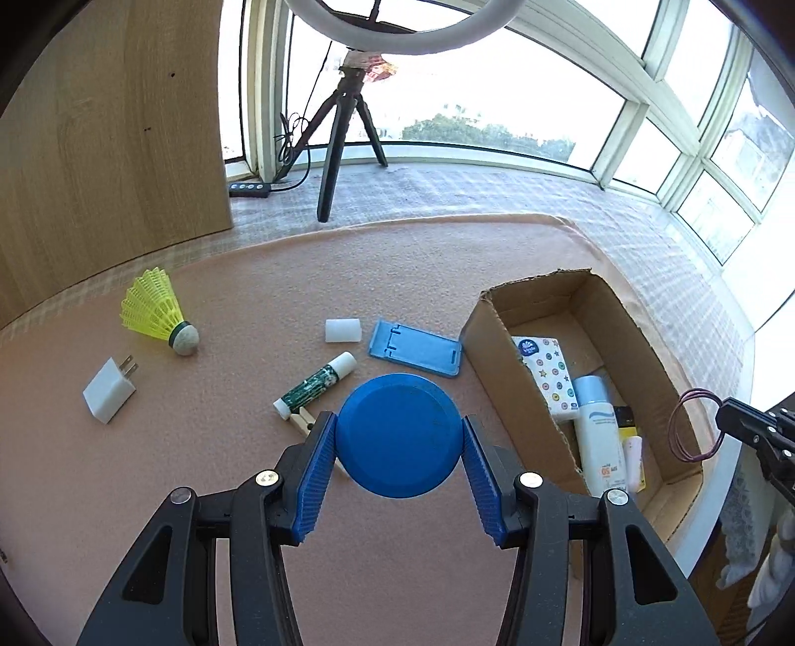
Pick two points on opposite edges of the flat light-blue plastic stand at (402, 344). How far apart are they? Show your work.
Physical size: about 8.0 cm
Endpoints: (371, 336), (461, 361)
Size in pixels = sqrt((461 - 371)^2 + (361 - 336)^2) = 93 px
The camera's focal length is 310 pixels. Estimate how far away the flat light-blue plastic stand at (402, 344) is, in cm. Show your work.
Distance from the camera = focal length * physical size / size in pixels = 310 * 8.0 / 93 = 26.7 cm
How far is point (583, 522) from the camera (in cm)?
6.0
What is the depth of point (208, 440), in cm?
18.7
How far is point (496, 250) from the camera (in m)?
0.365
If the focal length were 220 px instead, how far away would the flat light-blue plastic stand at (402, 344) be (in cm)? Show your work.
Distance from the camera = focal length * physical size / size in pixels = 220 * 8.0 / 93 = 18.9 cm
